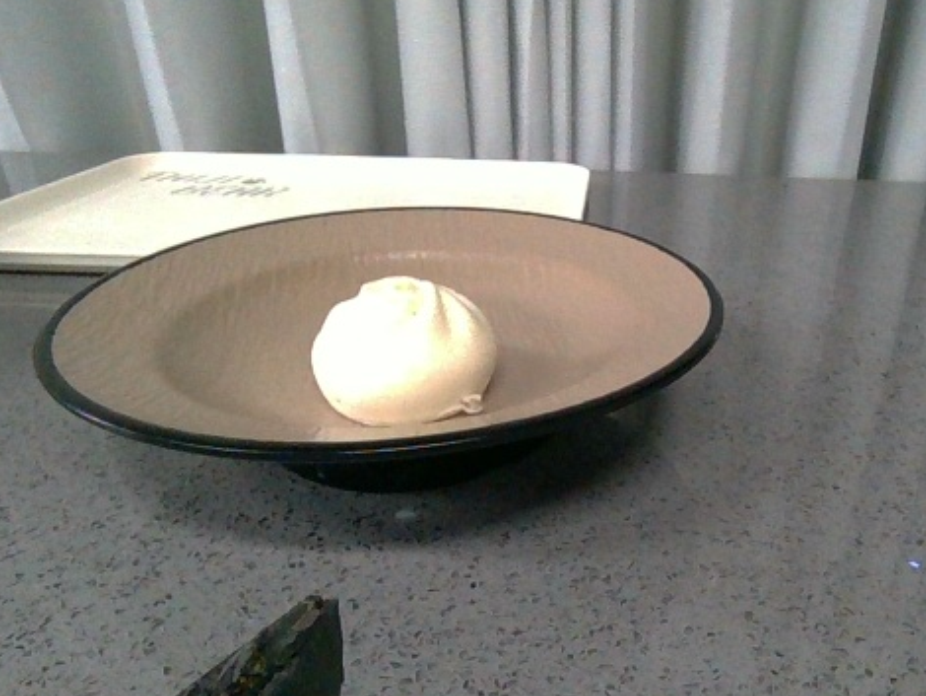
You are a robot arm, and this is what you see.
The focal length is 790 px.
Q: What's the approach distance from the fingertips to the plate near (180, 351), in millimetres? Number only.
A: 166
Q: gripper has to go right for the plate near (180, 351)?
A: nope
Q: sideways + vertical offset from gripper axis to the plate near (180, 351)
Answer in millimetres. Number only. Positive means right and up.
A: (-143, -34)
